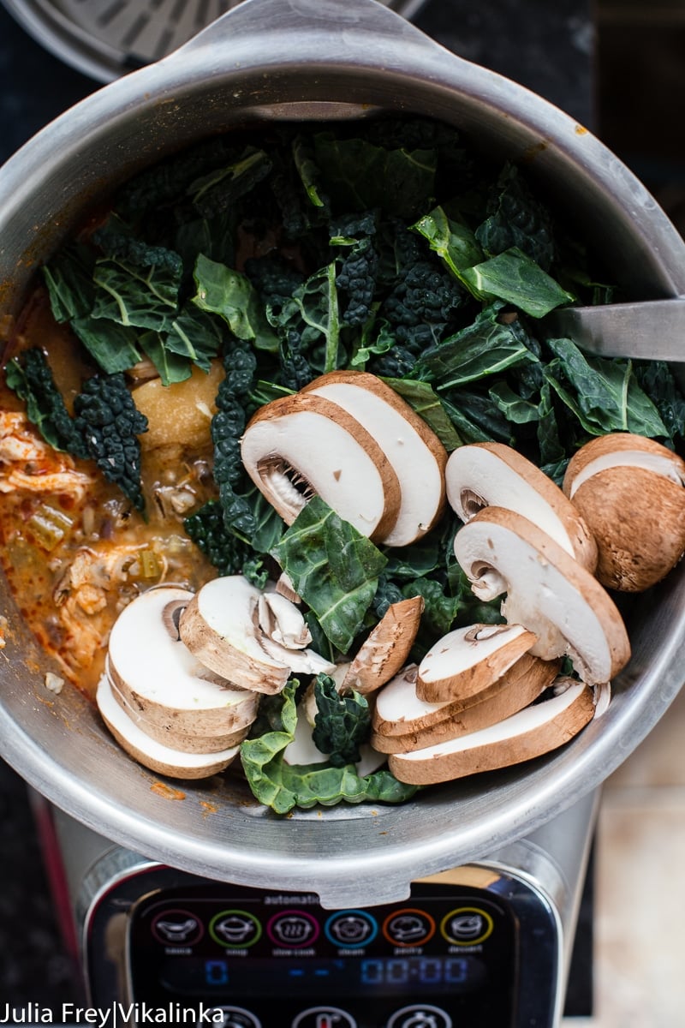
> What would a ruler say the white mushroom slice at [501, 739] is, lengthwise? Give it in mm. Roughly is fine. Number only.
60
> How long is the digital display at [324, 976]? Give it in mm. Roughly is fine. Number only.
106
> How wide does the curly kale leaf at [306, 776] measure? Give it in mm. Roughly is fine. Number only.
53
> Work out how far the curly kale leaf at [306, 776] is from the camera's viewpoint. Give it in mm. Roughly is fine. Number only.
420
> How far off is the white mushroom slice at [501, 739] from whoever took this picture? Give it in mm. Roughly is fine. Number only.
387
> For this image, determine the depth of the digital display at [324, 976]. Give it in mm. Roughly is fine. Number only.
447
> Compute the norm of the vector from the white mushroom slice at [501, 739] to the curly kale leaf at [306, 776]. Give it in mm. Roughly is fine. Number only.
68
